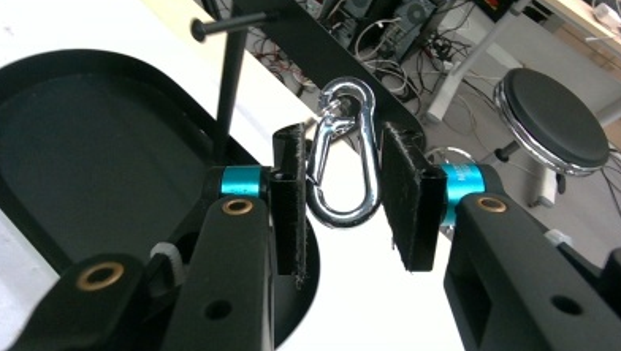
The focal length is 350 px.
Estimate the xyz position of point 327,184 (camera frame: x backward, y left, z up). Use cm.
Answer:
(-35.0, -1.7, -0.9)

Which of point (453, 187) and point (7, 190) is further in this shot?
point (7, 190)

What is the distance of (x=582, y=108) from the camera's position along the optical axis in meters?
0.896

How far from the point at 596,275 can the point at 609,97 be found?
1.803 metres

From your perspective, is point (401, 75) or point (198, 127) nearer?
point (198, 127)

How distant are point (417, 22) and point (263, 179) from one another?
157.2 centimetres

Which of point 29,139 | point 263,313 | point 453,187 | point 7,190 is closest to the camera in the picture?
point 263,313

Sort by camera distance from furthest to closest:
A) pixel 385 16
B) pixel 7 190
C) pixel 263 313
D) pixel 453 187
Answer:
pixel 385 16 > pixel 7 190 > pixel 453 187 > pixel 263 313

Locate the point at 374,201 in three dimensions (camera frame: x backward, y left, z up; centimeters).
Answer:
(-10.3, -1.9, -0.8)

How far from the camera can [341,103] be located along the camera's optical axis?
11.0cm

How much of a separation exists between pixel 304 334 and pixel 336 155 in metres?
0.185

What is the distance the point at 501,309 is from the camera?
0.186 ft

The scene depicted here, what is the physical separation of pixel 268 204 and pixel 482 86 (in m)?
2.007

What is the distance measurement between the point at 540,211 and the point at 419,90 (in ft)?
2.409

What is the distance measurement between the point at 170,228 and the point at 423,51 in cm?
175.7

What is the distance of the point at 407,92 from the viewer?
152.5 centimetres

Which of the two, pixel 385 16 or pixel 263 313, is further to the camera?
pixel 385 16

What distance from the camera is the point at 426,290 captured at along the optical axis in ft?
1.048

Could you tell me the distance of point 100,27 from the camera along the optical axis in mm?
347

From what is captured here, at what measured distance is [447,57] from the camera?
175.5 centimetres

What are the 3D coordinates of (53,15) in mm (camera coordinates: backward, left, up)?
(-336, 251, 157)

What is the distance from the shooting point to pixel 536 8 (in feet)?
4.484

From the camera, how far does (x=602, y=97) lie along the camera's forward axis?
1.398 m
